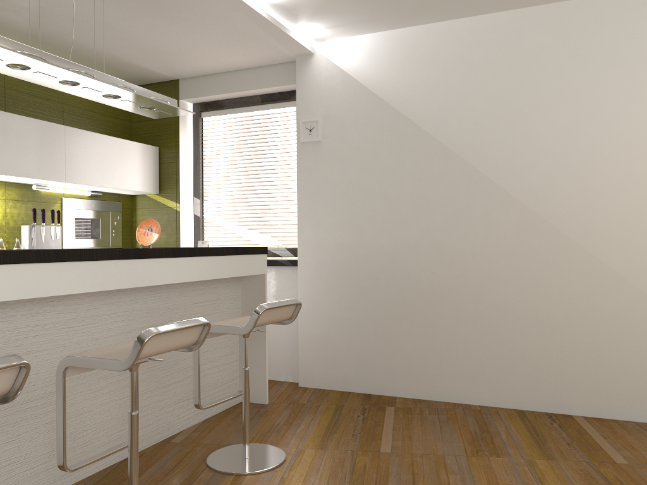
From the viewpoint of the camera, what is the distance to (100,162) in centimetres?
456

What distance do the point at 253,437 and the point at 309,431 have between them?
35cm

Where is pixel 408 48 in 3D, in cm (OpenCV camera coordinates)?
(63, -144, 415)

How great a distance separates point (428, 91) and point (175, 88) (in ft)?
7.82

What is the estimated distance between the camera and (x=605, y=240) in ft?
11.9

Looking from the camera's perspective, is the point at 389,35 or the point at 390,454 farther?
the point at 389,35

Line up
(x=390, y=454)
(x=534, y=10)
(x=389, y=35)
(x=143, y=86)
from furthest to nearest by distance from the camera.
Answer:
(x=143, y=86) → (x=389, y=35) → (x=534, y=10) → (x=390, y=454)

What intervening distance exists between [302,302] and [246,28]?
210 centimetres

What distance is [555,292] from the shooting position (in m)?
3.75

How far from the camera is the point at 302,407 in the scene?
3951mm

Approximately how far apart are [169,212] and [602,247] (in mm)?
3597

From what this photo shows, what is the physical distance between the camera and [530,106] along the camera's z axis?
382 centimetres

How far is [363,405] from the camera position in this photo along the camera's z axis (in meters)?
3.97

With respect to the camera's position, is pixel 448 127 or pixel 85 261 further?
pixel 448 127

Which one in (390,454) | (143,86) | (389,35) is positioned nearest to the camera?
(390,454)

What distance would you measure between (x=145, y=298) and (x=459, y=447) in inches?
77.1

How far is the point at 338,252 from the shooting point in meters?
4.38

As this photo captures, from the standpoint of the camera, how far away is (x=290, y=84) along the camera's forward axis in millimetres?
4673

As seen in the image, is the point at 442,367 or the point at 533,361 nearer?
the point at 533,361

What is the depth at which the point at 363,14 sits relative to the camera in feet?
12.8

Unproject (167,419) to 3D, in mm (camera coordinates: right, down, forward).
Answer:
(-930, 1054, 3346)

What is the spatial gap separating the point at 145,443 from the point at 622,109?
356 cm

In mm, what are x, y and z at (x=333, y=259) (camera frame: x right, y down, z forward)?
(82, 131, 4395)
